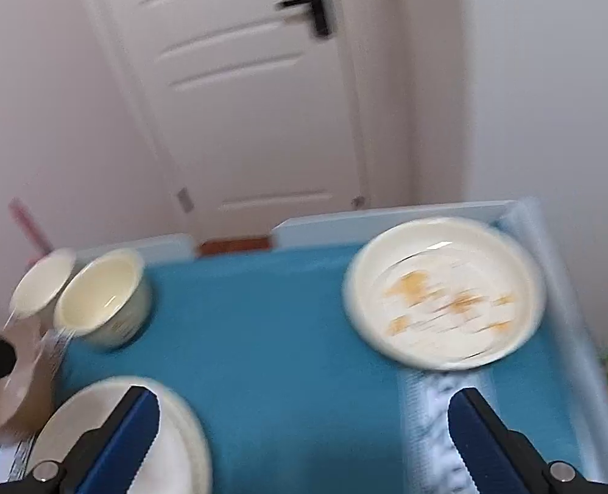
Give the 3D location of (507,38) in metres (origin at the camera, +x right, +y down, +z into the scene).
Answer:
(0.257, -0.272, 0.375)

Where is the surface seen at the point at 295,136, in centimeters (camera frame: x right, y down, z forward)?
(-3.1, -40.8, 134.8)

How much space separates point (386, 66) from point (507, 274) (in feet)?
3.360

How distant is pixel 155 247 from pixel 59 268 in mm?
165

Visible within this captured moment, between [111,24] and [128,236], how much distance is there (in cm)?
79.1

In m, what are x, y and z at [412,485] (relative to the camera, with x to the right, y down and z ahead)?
(0.083, 0.175, 0.231)

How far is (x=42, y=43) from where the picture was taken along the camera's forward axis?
797mm

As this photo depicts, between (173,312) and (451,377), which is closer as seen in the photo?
(451,377)

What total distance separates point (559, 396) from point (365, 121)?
46.48 inches

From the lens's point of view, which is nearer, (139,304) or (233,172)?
(139,304)

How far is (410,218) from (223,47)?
1.030 metres

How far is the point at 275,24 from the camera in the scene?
1.062 metres

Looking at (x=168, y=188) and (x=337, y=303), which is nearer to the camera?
(x=337, y=303)

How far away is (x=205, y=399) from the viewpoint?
31.8 centimetres

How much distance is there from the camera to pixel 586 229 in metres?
0.532

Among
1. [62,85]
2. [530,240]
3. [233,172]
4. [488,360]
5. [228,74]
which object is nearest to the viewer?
[488,360]

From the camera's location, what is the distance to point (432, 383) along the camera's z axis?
0.290 metres

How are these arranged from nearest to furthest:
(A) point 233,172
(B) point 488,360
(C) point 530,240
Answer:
1. (B) point 488,360
2. (C) point 530,240
3. (A) point 233,172

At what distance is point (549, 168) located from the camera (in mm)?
481

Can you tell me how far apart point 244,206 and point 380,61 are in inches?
32.02

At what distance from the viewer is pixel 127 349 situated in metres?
0.378

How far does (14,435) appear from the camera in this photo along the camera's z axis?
292 millimetres

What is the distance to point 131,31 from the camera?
1.067 m
